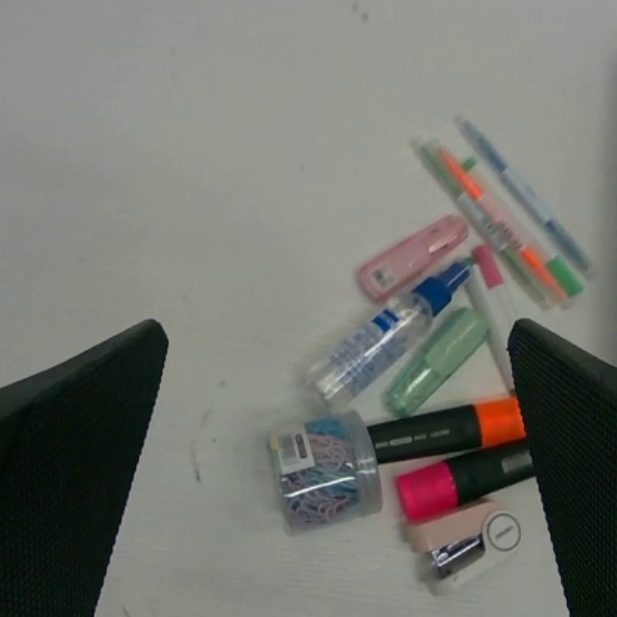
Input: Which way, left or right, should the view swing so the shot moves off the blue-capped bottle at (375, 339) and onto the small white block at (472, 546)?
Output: right
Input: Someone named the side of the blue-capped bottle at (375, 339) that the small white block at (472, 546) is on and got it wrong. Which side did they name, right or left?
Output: left
